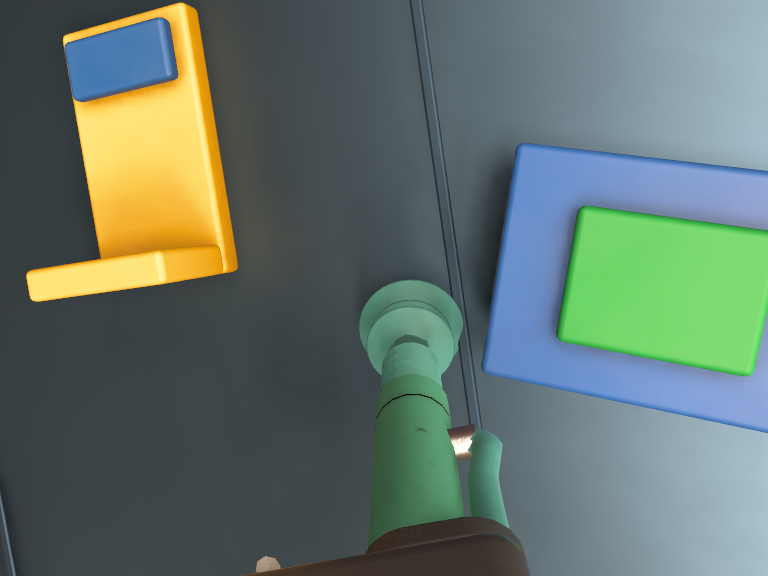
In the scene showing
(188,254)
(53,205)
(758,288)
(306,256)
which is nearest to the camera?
(758,288)

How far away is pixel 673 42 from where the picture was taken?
0.20 metres

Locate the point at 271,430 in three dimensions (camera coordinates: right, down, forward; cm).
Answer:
(-4.0, 5.0, 25.3)

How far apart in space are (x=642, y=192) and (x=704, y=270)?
0.075ft

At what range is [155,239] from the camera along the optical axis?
247 mm

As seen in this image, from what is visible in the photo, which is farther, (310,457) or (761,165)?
(310,457)

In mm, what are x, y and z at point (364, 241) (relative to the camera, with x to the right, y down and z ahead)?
(-6, -15, 235)

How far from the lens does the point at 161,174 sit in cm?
24.4

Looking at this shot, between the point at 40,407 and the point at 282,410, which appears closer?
the point at 282,410

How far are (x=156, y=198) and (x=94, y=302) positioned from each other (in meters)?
0.05

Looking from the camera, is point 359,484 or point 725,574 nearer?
point 725,574

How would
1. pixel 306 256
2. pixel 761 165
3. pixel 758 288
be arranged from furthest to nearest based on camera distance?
pixel 306 256, pixel 761 165, pixel 758 288

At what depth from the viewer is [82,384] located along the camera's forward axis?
276mm

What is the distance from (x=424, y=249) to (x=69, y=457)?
0.543 ft

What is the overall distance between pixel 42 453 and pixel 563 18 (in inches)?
9.78

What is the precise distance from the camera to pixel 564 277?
7.01 inches

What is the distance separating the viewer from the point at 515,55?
0.21 meters

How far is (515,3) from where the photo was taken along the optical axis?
0.21m

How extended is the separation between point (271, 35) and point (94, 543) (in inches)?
8.02

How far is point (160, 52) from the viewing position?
0.762ft

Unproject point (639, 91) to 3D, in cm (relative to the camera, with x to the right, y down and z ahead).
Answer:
(7.3, -5.6, 20.5)

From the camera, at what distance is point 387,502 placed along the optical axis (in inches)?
5.09

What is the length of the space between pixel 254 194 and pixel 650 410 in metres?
0.14
